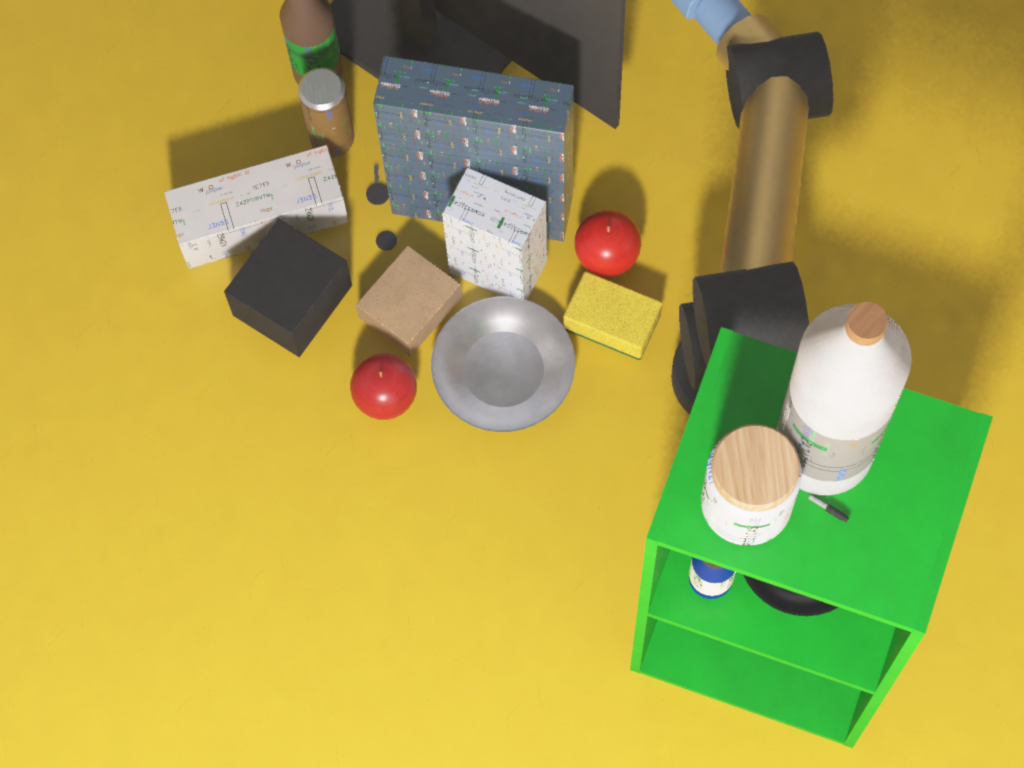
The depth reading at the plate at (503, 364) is 263 cm.
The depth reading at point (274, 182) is 264 cm.
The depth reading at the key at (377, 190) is 271 cm.
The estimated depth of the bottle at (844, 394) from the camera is 180 cm.
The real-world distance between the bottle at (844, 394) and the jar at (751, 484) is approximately 15 cm.
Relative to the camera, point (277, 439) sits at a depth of 261 cm.
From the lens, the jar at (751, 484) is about 192 cm away.
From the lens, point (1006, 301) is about 265 cm away.
